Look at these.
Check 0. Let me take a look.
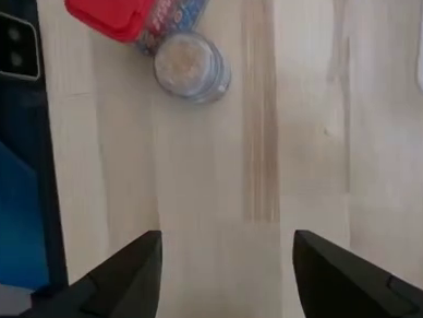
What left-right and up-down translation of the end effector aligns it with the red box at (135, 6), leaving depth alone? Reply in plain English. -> Lining up the fingers on the red box at (135, 6) means moving them 41 mm left and 75 mm up.
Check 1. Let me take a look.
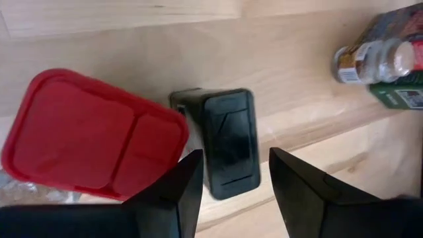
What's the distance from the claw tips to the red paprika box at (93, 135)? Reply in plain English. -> The separation between the fingertips and the red paprika box at (93, 135) measures 64 mm.
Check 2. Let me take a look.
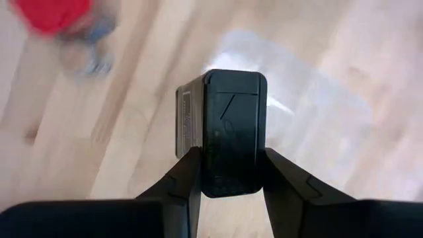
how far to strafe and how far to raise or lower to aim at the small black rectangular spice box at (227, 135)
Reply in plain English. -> The alignment correction needed for the small black rectangular spice box at (227, 135) in the gripper's frame is 4 mm left and 15 mm up.
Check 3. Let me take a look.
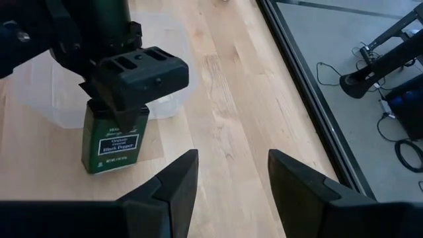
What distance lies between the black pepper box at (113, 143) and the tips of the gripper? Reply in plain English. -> The black pepper box at (113, 143) lies roughly 171 mm from the fingertips.
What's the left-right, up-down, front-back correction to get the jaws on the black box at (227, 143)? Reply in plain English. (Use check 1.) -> Getting the fingertips onto the black box at (227, 143) requires moving 3 mm left, 6 mm up and 1 mm forward.
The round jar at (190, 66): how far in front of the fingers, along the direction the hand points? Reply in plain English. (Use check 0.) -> Moving straight along its axis, the tool tip reaches the level of the round jar at (190, 66) after 113 mm.
